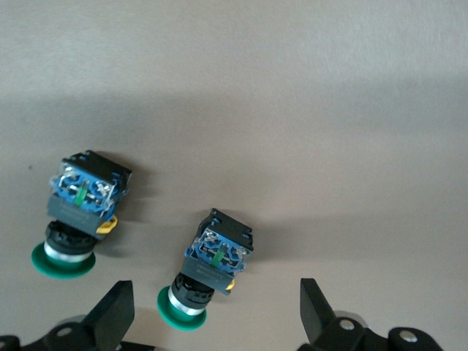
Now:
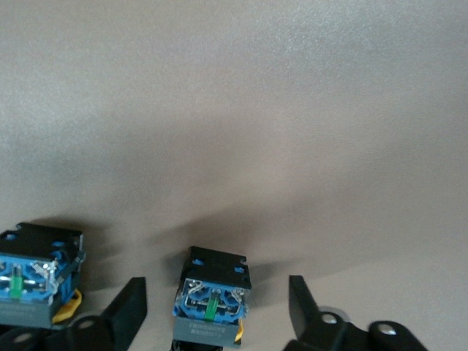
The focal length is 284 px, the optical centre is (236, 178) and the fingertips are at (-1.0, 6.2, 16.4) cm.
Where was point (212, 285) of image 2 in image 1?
[224, 239]
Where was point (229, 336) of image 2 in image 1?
[224, 283]
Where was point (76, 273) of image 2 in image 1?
[117, 202]
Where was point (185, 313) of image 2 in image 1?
[197, 255]
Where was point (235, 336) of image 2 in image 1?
[227, 286]
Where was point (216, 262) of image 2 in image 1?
[230, 224]
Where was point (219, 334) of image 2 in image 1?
[216, 279]
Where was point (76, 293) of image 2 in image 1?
[113, 218]
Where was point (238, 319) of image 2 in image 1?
[234, 272]
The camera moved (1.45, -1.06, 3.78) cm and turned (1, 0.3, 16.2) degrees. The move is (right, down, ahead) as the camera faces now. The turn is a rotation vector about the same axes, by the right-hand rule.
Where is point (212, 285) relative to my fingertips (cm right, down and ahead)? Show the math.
In image 1: (224, 239)
Lens distortion: small
With the camera's turn undone = (224, 239) rotated by (-1, -0.3, -16.2) degrees = (241, 245)
Shift in y = 245 - 285 = -40 px
Pixels from centre = 245 - 178 = 67 px
Depth = (focal length · move down - pixels from centre · move ahead) / shift = (284 · (-1.06) - 67 · 3.78) / (-40) = (-301.04 - 253.26) / (-40) = -554.3 / (-40) = 13.9 cm
Right of the camera = (x - centre x) · depth / focal length = (212 - 236) · 13.9 / 284 = -1.2 cm
Down from the camera = (y - centre y) · depth / focal length = (285 - 178) · 13.9 / 284 = 5.2 cm
Offset = (right, down, depth) - fingertips = (-1.2, 5.2, 13.9) - (-1.0, 6.2, 16.4) = (-0.2, -1.0, -2.5) cm
Would the fingertips close on that exact spot? maybe
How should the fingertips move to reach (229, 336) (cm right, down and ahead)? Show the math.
In image 1: (224, 283)
Lens distortion: small
With the camera's turn undone = (224, 283) rotated by (-1, -0.3, -16.2) degrees = (253, 288)
Shift in y = 288 - 336 = -48 px
Pixels from centre = 288 - 178 = 110 px
Depth = (focal length · move down - pixels from centre · move ahead) / shift = (284 · (-1.06) - 110 · 3.78) / (-48) = (-301.04 - 415.8) / (-48) = -716.84 / (-48) = 14.9 cm
Right of the camera = (x - centre x) · depth / focal length = (229 - 236) · 14.9 / 284 = -0.4 cm
Down from the camera = (y - centre y) · depth / focal length = (336 - 178) · 14.9 / 284 = 8.3 cm
Offset = (right, down, depth) - fingertips = (-0.4, 8.3, 14.9) - (-1.0, 6.2, 16.4) = (0.6, 2.1, -1.5) cm
Would the fingertips close on that exact spot? no
